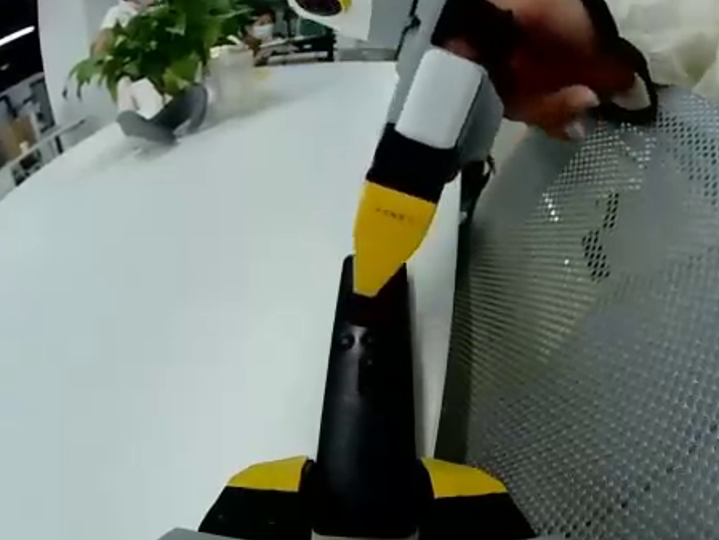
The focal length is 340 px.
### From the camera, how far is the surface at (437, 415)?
133 mm

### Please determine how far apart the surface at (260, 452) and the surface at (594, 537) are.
135 mm

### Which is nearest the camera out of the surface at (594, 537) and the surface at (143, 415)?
the surface at (594, 537)

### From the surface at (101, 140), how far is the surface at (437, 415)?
983 mm

